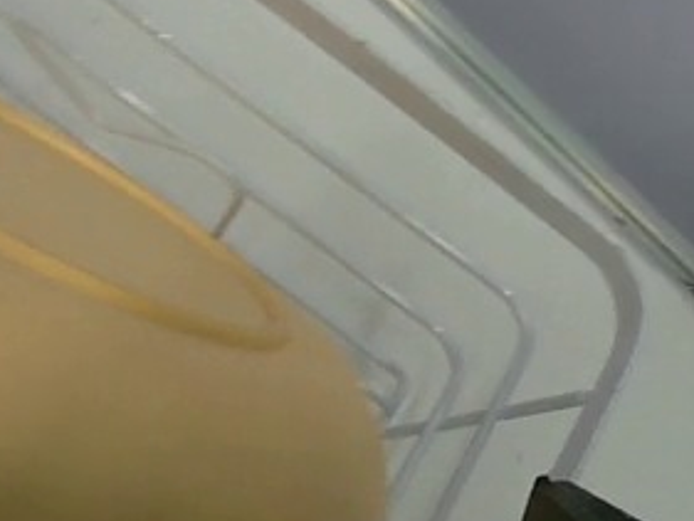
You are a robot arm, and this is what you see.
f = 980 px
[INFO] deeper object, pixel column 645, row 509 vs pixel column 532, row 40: pixel column 532, row 40
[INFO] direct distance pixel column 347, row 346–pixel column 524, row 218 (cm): 9.6
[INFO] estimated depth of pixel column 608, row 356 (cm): 37.0
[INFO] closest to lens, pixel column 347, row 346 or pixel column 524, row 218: pixel column 347, row 346
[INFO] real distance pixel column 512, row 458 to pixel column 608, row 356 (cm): 6.0
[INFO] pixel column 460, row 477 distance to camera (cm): 32.3
